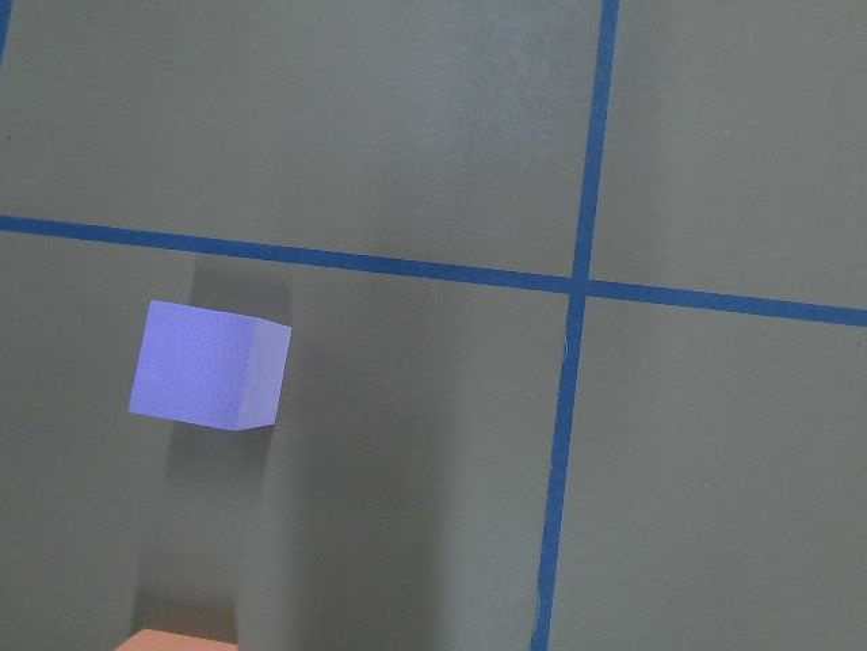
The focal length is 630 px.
What's the minimum gripper opening that fits around the purple block located at 212,365? Roughly is fine. Tell me briefly.
Answer:
8 cm, roughly.
